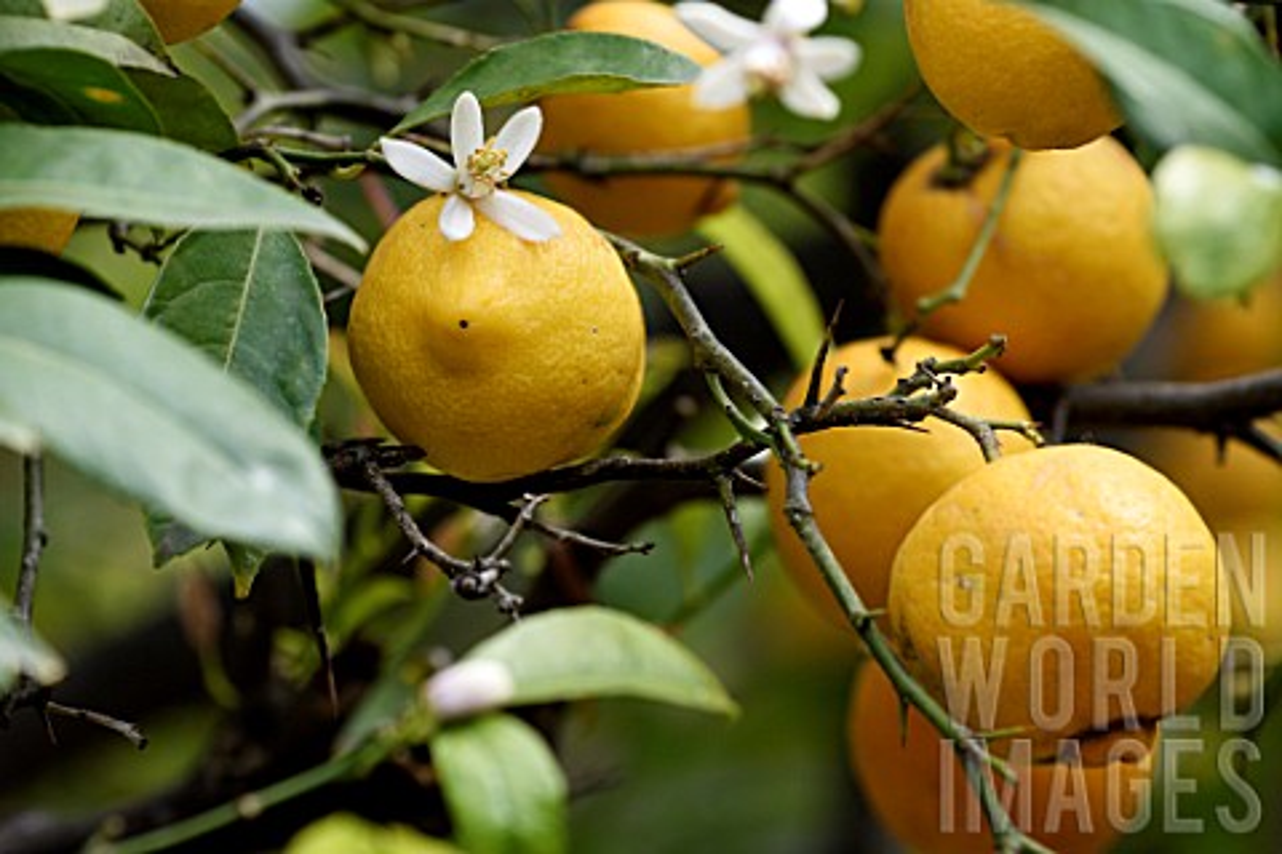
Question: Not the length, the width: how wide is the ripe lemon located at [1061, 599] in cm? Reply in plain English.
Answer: A gripper closing on the ripe lemon located at [1061, 599] needs an opening of about 7.4 centimeters.

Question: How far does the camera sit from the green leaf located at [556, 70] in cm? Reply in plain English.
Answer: The green leaf located at [556, 70] lies at roughly 66.7 centimeters from the camera.

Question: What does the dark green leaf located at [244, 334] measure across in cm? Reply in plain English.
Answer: The dark green leaf located at [244, 334] is roughly 4.0 centimeters across.

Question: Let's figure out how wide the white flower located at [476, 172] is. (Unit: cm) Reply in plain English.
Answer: The white flower located at [476, 172] is approximately 4.4 centimeters in width.

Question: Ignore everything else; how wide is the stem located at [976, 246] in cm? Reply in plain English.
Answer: The span of the stem located at [976, 246] from edge to edge is 0.5 centimeters.

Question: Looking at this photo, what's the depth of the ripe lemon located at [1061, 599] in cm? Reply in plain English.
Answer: From where the picture was taken, the ripe lemon located at [1061, 599] is about 63.2 centimeters away.

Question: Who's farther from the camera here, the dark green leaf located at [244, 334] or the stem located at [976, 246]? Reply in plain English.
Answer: Of the dark green leaf located at [244, 334] and the stem located at [976, 246], the camera is farther from the stem.

